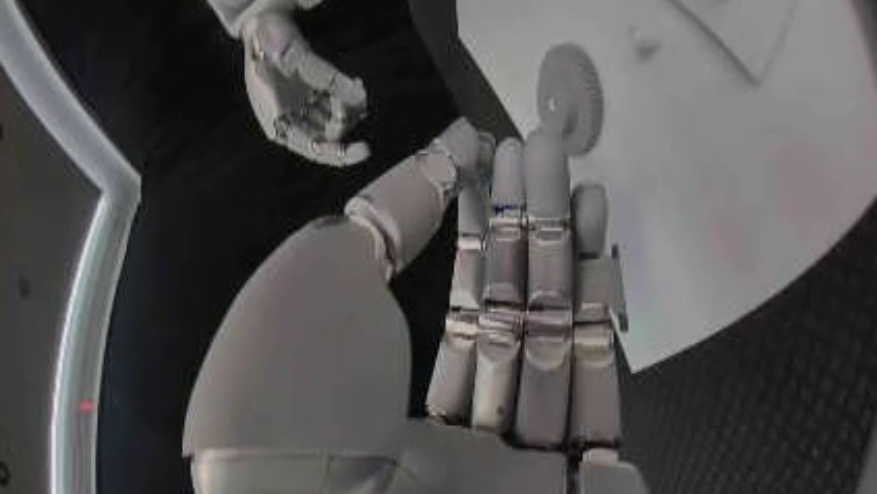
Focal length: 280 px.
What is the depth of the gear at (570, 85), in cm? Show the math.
Actual span ~ 5.8 cm
Opposite edges: (570, 44), (570, 156)
Apparent span = 156 - 44 = 112 px
Depth = focal length * actual span / apparent span = 280 * 5.8 / 112 = 14.5 cm
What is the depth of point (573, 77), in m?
0.141
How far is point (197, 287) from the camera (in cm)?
89.2
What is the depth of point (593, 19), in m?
0.118
